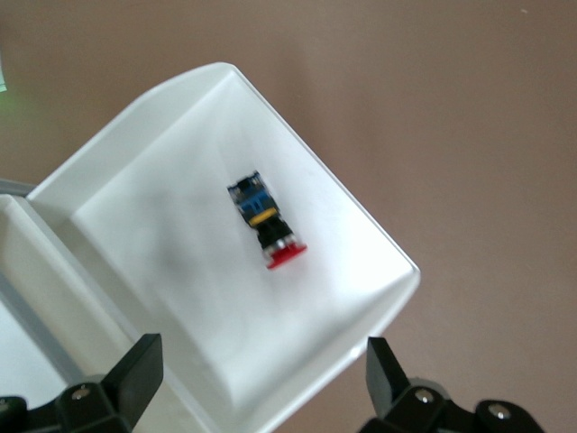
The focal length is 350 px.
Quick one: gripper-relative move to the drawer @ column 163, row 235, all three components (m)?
0.106 m left, 0.024 m up, 0.166 m forward
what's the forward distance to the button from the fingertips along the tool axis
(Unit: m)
Roughly 0.123 m
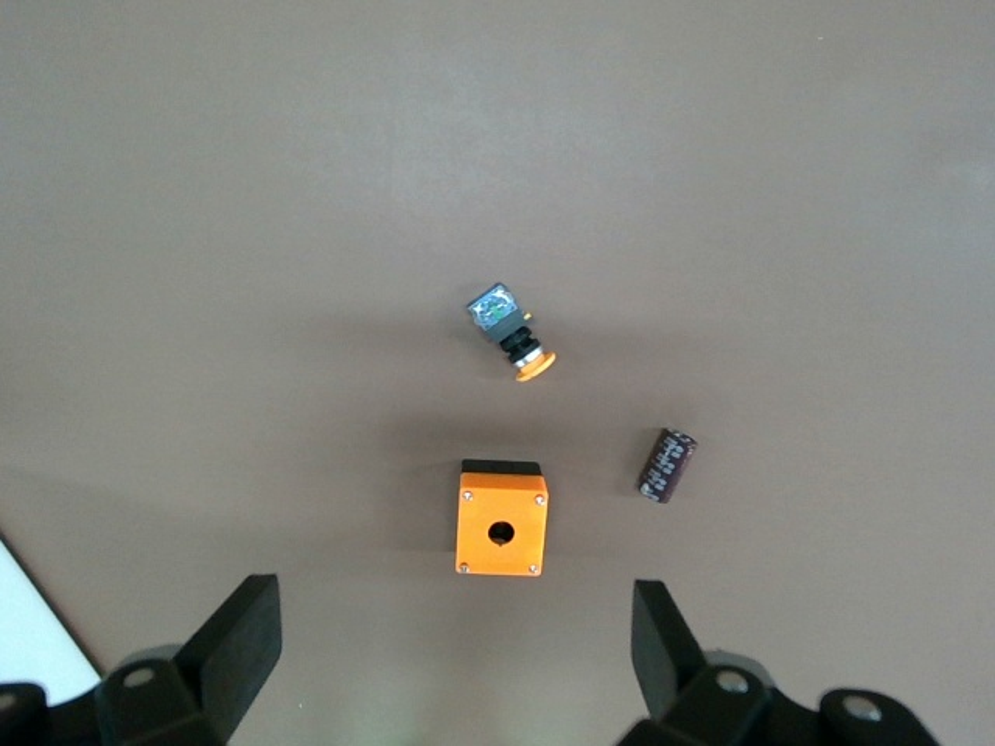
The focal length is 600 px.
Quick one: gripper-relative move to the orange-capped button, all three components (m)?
0.024 m right, 0.054 m up, 0.340 m forward
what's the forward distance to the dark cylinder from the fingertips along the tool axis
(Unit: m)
Roughly 0.357 m
